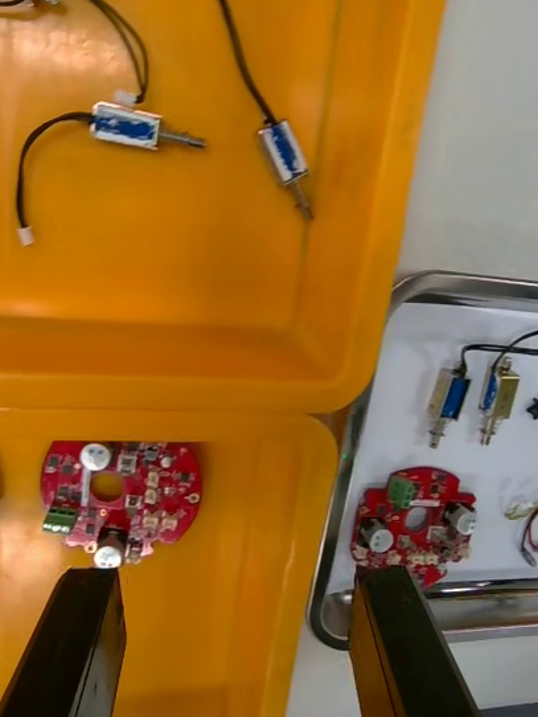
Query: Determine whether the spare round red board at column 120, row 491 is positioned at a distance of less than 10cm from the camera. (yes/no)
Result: no
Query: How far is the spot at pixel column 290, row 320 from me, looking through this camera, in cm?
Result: 29.5
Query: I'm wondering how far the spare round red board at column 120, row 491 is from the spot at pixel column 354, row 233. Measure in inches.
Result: 7.6
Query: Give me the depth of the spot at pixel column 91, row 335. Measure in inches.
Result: 10.1
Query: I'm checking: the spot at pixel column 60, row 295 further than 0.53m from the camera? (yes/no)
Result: no
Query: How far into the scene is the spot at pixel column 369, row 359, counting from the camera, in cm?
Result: 24.2
